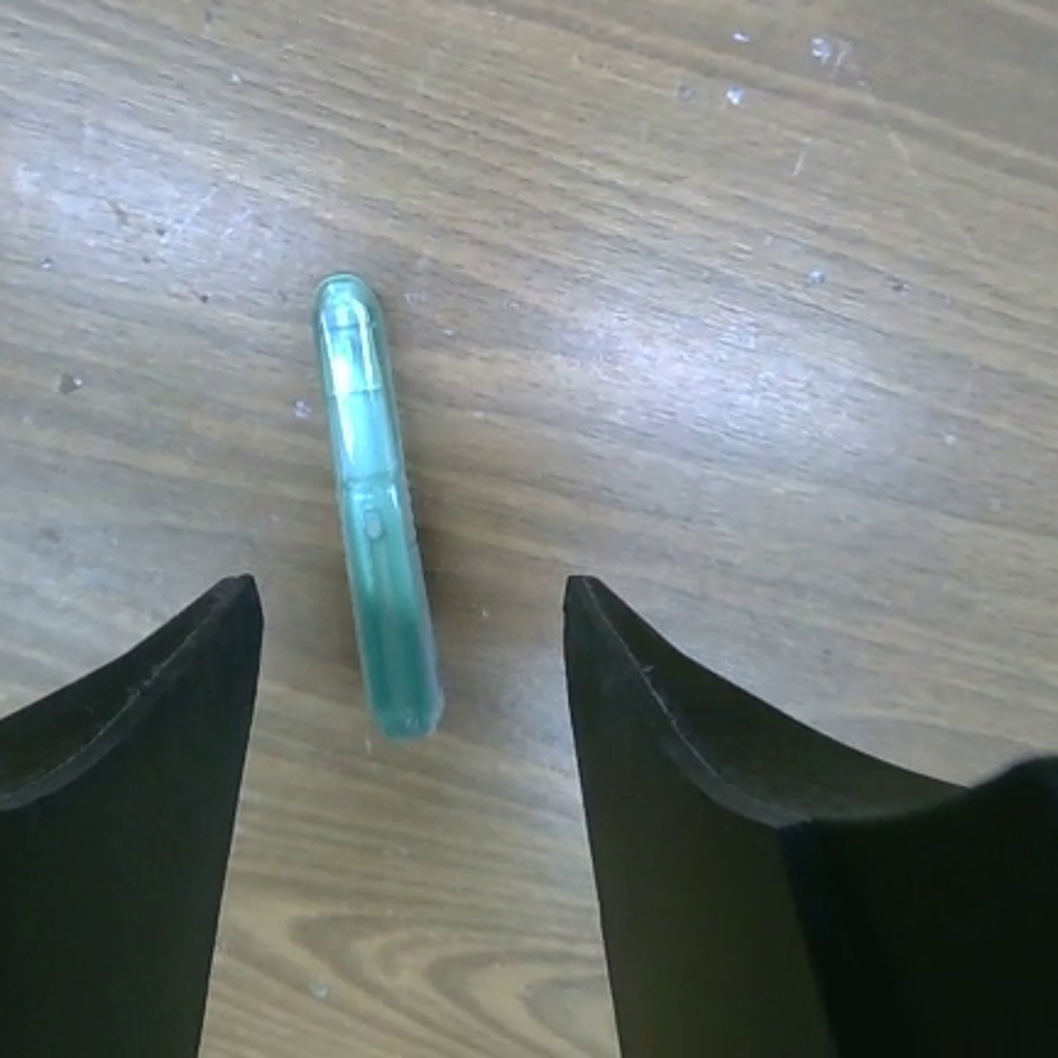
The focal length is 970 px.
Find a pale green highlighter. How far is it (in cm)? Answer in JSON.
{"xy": [395, 630], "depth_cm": 17.3}
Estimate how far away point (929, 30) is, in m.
0.185
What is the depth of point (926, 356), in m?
0.192
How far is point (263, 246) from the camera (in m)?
0.186
